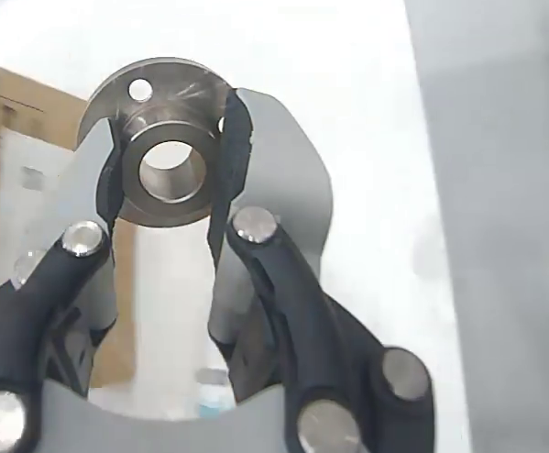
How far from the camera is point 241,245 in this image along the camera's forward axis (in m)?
0.09

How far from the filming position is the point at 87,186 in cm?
9.5

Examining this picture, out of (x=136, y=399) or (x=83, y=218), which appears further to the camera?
(x=136, y=399)

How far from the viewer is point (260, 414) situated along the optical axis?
0.07 m

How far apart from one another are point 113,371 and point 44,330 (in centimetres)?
31.9

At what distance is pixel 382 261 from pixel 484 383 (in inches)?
25.03

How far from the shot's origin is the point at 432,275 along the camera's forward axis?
0.29 metres

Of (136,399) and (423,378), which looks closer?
(423,378)

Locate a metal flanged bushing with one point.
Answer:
(164, 149)

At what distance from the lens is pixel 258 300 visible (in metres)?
0.09

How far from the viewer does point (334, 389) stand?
71 mm

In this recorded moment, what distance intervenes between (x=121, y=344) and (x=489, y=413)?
2.225 feet

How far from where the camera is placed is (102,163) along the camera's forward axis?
0.330 ft

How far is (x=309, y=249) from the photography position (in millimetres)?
104

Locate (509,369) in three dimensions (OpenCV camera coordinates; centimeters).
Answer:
(36.4, 22.1, 82.4)

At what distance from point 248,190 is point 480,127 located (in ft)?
2.85

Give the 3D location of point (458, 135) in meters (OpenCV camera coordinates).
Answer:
(0.337, -0.169, 0.876)

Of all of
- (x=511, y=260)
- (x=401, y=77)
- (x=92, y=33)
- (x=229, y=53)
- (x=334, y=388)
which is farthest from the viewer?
(x=511, y=260)
